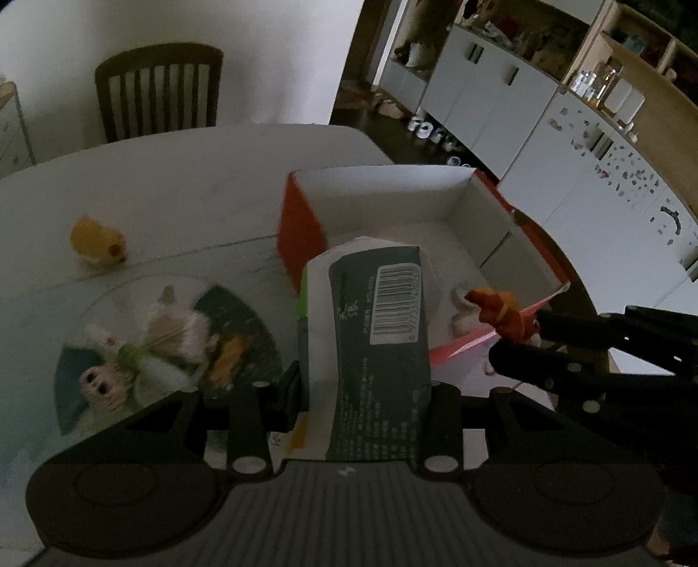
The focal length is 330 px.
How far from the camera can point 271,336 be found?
320 mm

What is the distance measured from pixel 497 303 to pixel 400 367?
0.263 feet

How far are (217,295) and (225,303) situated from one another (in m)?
0.015

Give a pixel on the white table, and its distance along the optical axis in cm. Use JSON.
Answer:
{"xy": [175, 196], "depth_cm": 39.0}

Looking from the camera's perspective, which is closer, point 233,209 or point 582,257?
point 233,209

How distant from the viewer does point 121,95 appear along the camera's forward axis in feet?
2.482

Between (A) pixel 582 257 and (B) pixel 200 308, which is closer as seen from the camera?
(B) pixel 200 308

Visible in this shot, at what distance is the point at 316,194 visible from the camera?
34.2 centimetres

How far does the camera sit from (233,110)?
1.064 meters

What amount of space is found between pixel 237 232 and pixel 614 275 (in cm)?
187.6

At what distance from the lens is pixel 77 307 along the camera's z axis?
0.883ft

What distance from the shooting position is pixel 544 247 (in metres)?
0.354

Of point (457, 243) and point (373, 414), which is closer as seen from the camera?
point (373, 414)

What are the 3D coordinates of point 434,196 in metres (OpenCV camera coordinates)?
(0.123, -0.136, 0.433)

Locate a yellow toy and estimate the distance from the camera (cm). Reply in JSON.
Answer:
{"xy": [96, 242], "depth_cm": 27.7}

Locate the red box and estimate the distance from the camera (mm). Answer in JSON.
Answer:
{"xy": [301, 227], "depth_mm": 305}

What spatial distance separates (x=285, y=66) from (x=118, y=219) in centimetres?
100.1

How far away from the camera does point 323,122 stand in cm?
130.6

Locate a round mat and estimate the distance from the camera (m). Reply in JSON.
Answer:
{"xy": [244, 301], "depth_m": 0.334}

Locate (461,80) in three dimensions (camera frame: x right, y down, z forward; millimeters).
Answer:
(809, -1505, 1855)

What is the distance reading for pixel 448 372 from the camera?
1.143 feet

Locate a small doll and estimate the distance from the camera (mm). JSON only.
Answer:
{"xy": [103, 382], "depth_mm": 214}
